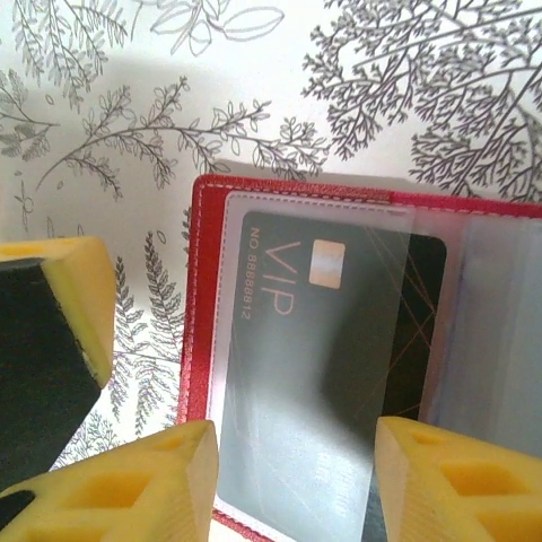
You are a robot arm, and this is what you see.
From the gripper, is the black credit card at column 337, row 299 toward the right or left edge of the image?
Right.

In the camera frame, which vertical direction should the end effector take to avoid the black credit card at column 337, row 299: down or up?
Down.

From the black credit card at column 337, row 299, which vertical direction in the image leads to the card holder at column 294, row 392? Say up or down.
Down.

